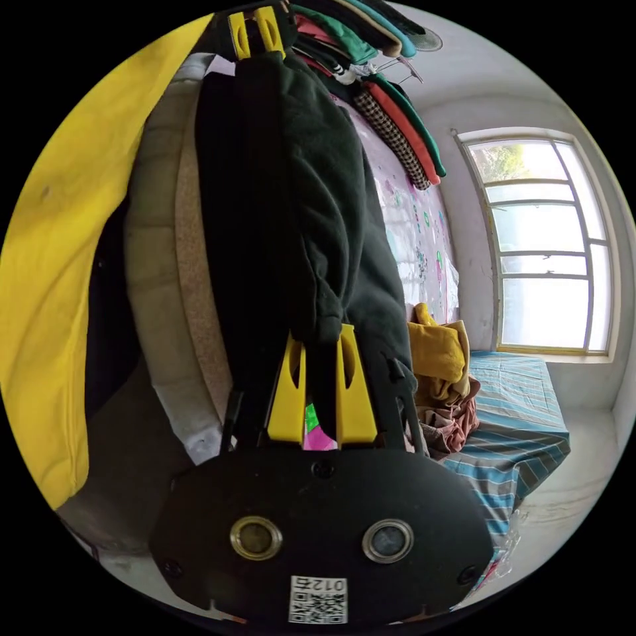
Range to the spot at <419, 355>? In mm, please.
~557 mm
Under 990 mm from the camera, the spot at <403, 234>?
yes
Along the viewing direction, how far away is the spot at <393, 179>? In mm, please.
~529 mm
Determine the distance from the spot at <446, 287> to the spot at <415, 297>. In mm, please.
~852 mm
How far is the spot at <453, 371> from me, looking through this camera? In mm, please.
~520 mm
